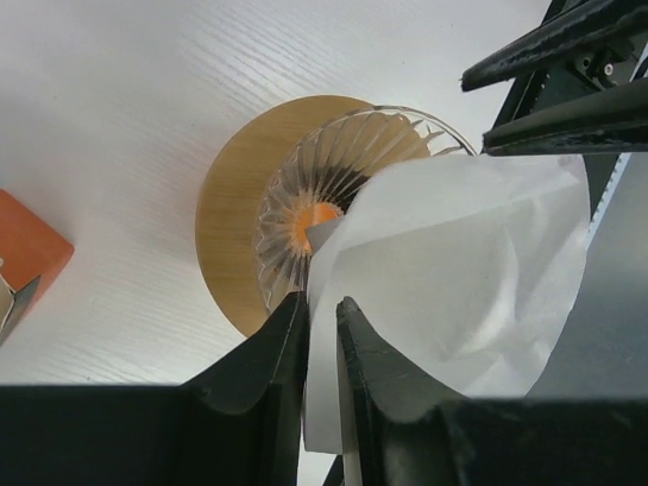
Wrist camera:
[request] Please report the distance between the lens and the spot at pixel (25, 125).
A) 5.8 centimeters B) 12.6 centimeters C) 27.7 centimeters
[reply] C)
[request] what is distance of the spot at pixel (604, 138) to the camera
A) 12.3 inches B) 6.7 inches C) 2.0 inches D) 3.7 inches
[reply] D)
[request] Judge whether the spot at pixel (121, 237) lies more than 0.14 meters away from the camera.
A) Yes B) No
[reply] A)
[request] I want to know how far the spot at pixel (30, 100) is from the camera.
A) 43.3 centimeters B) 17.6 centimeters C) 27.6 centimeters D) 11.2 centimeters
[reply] C)
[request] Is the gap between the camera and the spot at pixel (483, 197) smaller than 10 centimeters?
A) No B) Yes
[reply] A)
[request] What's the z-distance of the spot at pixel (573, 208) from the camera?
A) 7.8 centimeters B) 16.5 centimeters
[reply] B)
